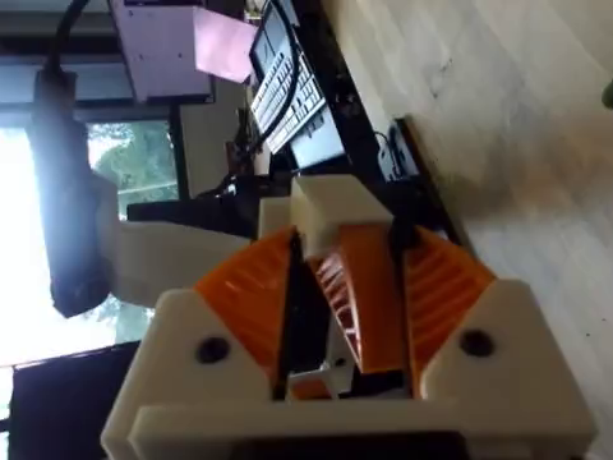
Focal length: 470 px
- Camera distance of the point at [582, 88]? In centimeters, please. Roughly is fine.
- 28 centimeters
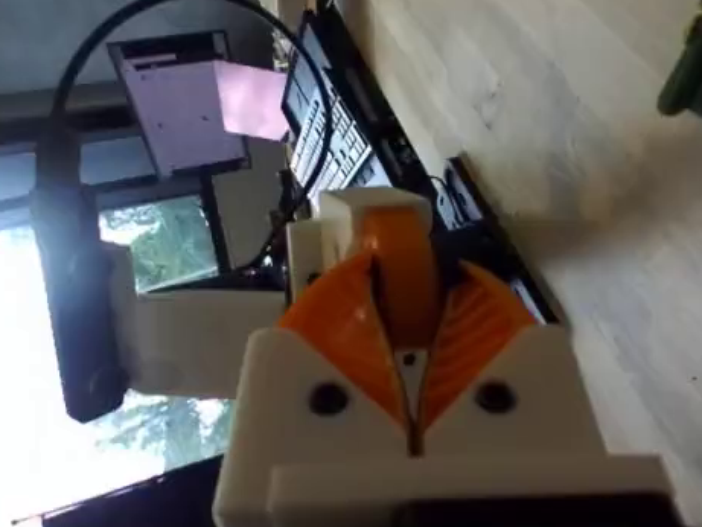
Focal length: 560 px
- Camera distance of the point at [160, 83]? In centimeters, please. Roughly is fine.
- 195 centimeters
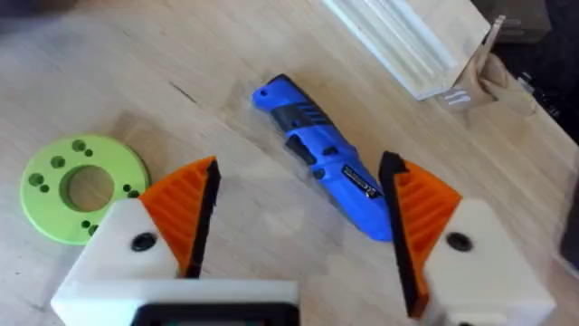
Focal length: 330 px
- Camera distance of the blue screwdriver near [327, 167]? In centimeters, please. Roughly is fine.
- 33 centimeters
